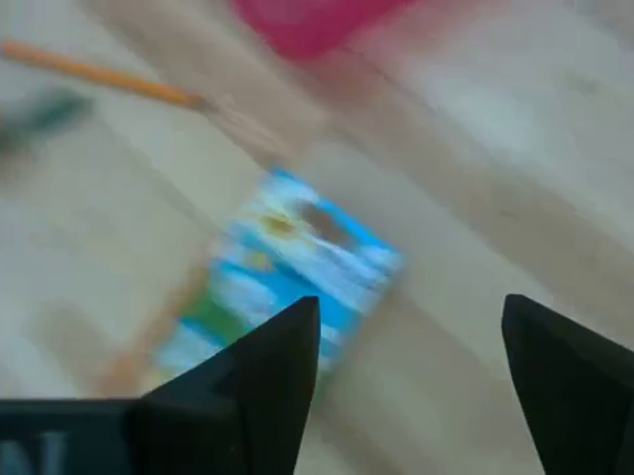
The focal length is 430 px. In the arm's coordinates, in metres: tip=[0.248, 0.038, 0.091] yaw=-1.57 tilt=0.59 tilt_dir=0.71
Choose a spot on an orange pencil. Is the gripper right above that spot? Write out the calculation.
Orange pencil: at (12, 50)
Spot straight below the gripper: (477, 293)
Error right in the image ≈ -0.356 m
Error up in the image ≈ 0.185 m
Image right, in the arm's axes = (cos(yaw), sin(yaw)) = (cos(-1.57), sin(-1.57)) = (0.001, -1.000)
Image up, in the arm's axes = (-sin(yaw), cos(yaw)) = (1.000, 0.001)
Move = error right * image right + error up * image up = -0.356 * (0.001, -1.000) + 0.185 * (1.000, 0.001) = (0.185, 0.356) m
Goal = tip + move = (0.248, 0.038) + (0.185, 0.356) = (0.433, 0.394) m
Length of the move = sqrt(0.185^2 + 0.356^2) = 0.401 m
Lined up (within 0.02 m)? 0.401 >= 0.02, so no
